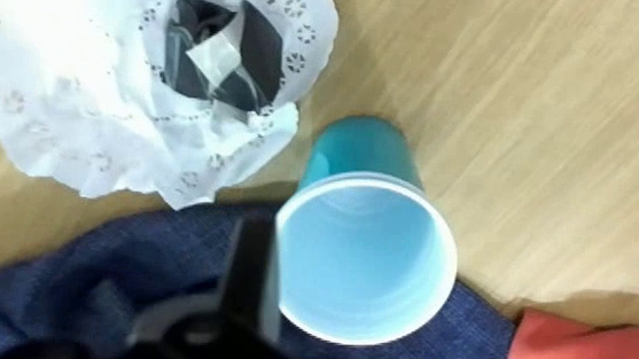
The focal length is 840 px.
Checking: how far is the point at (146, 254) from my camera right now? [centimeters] Maybe 53.6 centimeters.
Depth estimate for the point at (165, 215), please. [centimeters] Maybe 53.1 centimeters.
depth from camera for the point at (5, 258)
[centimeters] 57.4 centimeters.
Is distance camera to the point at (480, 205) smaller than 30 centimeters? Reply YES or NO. NO.
